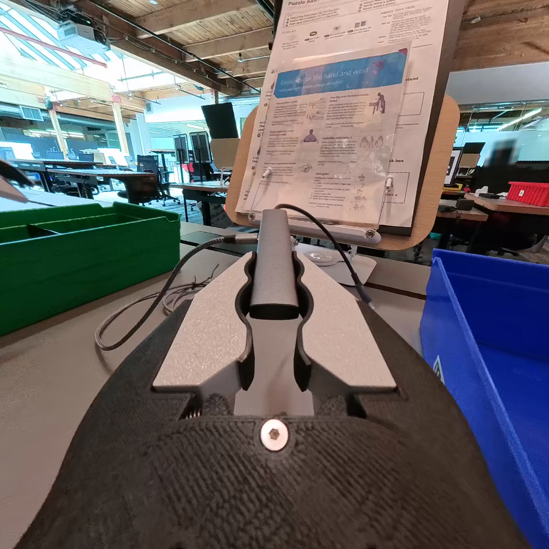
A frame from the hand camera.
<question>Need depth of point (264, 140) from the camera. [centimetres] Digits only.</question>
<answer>41.6</answer>
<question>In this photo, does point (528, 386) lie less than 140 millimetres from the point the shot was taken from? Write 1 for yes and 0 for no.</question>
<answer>0</answer>
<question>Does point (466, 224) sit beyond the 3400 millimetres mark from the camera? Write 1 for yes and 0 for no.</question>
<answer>0</answer>
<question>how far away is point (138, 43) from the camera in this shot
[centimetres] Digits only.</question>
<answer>480.4</answer>
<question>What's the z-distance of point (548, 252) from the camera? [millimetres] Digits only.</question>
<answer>3036</answer>
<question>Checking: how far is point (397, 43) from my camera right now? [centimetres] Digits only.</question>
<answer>35.0</answer>
